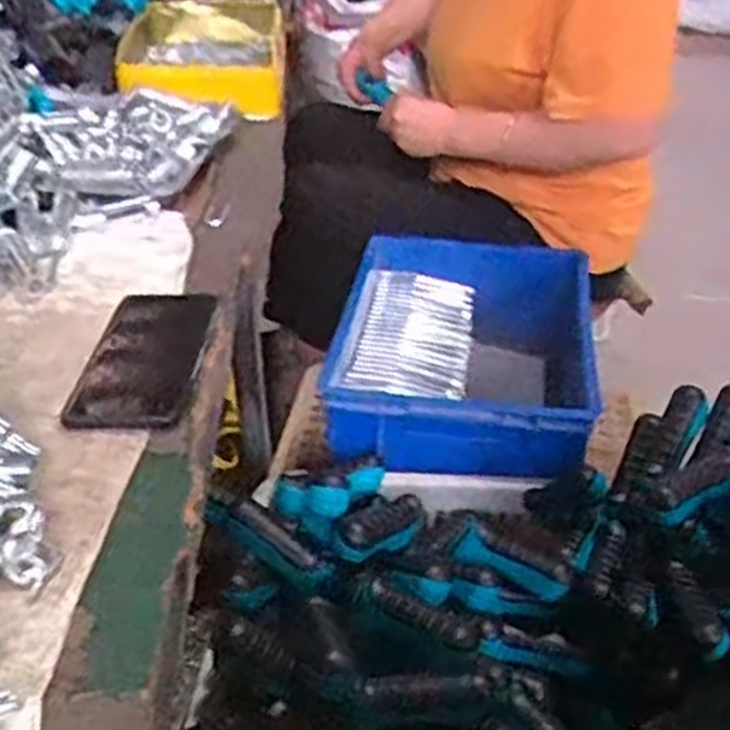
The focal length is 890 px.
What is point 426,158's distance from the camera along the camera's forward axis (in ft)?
4.21

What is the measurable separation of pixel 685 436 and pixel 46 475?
0.61m

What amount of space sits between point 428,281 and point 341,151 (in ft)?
0.77

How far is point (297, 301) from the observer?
1.42 m

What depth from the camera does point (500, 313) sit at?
49.87 inches

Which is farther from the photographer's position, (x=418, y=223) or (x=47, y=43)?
(x=418, y=223)

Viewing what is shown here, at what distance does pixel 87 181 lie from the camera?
2.781ft

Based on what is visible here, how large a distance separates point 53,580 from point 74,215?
17.78 inches

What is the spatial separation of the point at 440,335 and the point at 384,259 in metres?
0.13

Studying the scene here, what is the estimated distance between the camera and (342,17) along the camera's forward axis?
2.19 metres

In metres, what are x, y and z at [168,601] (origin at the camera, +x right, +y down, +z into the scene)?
(-0.103, 0.124, 0.463)

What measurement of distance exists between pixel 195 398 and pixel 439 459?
38.9 centimetres

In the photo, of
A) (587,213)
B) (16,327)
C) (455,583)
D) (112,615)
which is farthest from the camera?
(587,213)

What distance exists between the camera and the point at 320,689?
643mm

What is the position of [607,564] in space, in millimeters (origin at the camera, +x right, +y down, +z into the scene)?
(222, 183, 791)

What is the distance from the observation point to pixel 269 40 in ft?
4.52

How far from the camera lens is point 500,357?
1282 millimetres

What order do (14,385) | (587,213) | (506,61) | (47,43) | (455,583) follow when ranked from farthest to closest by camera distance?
(587,213), (506,61), (47,43), (455,583), (14,385)

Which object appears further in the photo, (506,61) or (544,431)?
(506,61)

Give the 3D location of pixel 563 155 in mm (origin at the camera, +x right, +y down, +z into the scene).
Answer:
(263, -274, 1190)

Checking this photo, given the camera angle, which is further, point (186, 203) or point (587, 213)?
point (587, 213)

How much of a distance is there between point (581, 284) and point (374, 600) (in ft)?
2.21

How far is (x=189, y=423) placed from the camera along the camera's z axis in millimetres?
587
